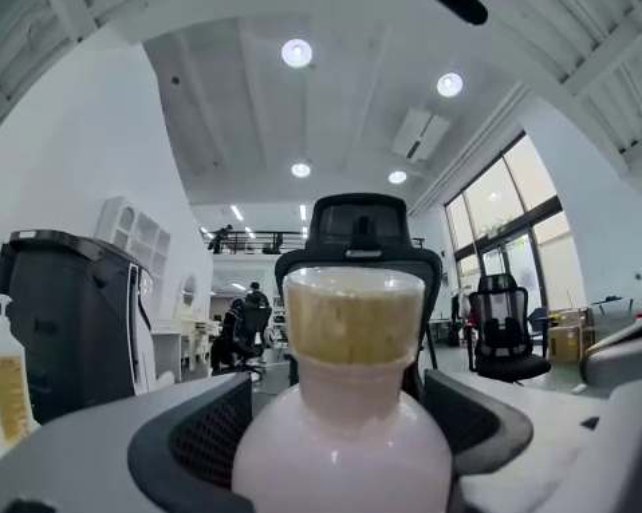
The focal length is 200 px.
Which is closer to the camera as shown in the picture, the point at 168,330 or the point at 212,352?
the point at 168,330

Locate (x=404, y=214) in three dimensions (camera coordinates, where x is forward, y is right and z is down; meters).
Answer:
(0.594, 0.254, -0.133)

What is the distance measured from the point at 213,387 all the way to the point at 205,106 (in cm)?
590.6

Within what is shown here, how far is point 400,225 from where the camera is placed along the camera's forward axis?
1.956ft

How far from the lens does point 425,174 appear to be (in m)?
5.465

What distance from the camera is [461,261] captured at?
16.100ft

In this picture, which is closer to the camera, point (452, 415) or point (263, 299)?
point (452, 415)

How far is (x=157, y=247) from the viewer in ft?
7.324

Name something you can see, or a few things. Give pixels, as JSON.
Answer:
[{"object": "bottle", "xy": [346, 469]}]

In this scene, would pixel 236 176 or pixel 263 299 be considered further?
pixel 236 176

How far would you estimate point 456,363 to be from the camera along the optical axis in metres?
2.661

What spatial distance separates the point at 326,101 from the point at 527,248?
210.95 inches

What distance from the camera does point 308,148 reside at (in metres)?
5.291

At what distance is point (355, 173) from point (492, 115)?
12.776ft

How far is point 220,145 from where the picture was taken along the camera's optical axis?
5063mm

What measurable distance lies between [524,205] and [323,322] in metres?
5.210

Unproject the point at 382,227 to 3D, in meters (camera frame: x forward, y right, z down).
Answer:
(0.560, 0.174, -0.086)

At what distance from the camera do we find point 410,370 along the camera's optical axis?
58.8 cm
